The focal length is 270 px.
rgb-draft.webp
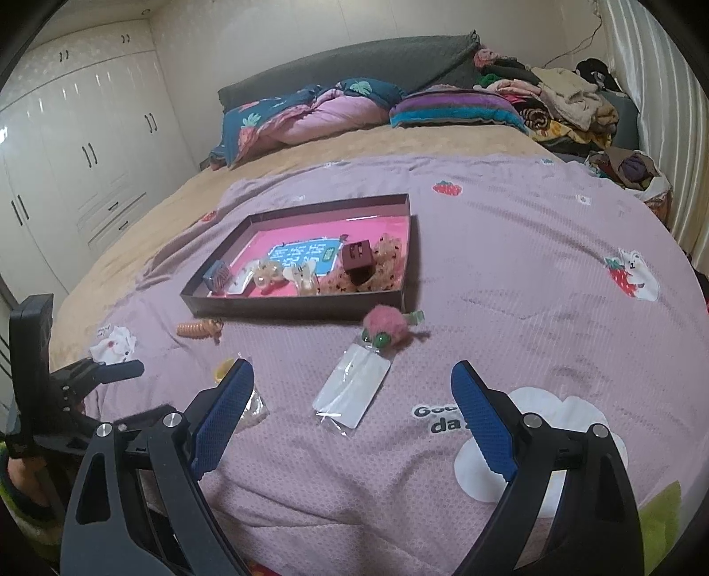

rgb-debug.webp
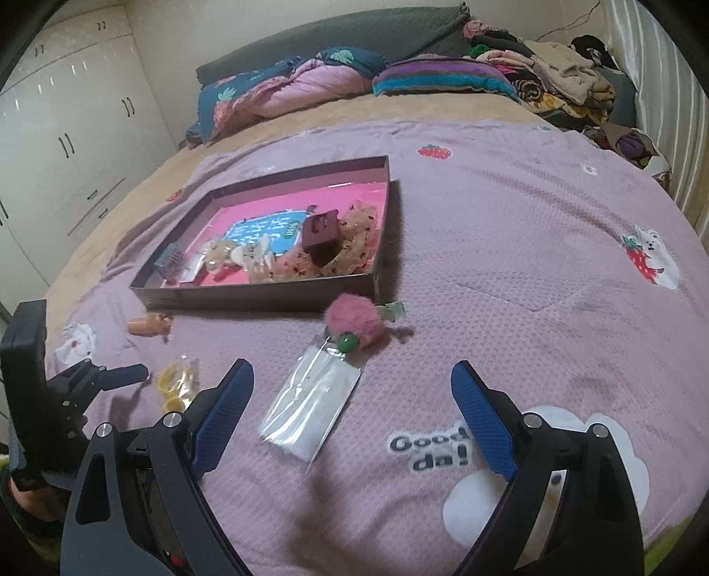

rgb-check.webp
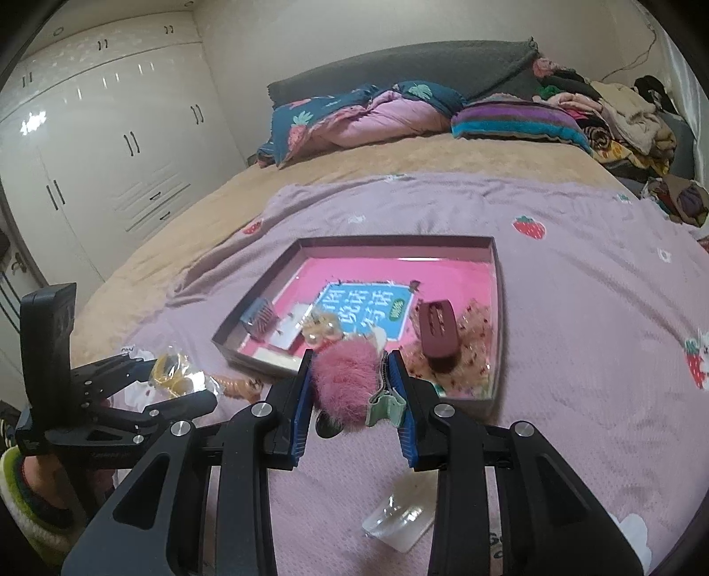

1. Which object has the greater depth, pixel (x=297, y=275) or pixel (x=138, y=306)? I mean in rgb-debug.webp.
pixel (x=138, y=306)
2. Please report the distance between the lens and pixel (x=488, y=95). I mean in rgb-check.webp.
approx. 51.9 inches
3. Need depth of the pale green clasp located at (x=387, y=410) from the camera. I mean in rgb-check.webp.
approx. 3.9 inches
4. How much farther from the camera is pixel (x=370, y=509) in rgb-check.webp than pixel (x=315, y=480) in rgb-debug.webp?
1.0 inches
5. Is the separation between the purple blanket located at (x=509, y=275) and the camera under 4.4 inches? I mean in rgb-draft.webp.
nope
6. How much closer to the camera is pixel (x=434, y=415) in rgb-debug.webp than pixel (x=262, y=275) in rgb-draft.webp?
7.9 inches
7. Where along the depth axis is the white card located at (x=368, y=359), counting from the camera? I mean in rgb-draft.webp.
approx. 9.2 inches
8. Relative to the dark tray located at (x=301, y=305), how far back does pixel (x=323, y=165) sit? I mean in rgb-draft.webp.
approx. 17.1 inches
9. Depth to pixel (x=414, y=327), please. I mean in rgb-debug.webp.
approx. 7.4 inches
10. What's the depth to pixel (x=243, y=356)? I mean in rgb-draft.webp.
approx. 10.8 inches
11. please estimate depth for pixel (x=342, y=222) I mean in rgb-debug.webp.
approx. 9.4 inches
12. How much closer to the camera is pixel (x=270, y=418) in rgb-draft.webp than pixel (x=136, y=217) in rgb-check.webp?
56.7 inches
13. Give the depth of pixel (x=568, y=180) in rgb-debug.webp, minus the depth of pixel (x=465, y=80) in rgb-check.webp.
-41.2 inches
